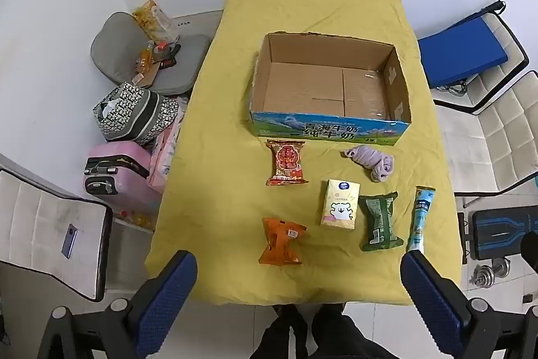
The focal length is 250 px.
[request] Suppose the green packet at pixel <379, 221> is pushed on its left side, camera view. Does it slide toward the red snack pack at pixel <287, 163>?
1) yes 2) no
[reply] 2
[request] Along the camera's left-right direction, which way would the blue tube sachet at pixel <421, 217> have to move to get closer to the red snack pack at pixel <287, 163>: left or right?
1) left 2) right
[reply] 1
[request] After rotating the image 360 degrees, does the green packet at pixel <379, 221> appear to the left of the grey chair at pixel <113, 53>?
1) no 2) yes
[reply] 1
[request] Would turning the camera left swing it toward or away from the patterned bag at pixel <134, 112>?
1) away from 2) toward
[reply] 2
